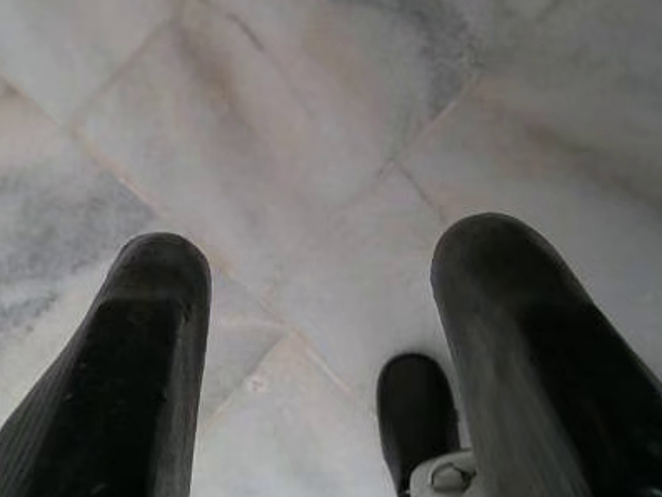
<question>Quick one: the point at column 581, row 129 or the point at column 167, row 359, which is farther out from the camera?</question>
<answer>The farther one is the point at column 581, row 129.</answer>
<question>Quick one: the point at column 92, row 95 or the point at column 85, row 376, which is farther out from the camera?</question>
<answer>The farther one is the point at column 92, row 95.</answer>
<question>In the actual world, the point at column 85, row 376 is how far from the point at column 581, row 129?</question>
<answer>Best guess: 67.3 centimetres.</answer>
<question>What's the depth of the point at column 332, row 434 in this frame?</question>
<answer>66.3 centimetres, roughly.</answer>
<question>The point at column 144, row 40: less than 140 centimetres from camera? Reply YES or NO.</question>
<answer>YES.</answer>
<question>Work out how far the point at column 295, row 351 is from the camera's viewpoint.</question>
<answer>Approximately 66.9 centimetres.</answer>
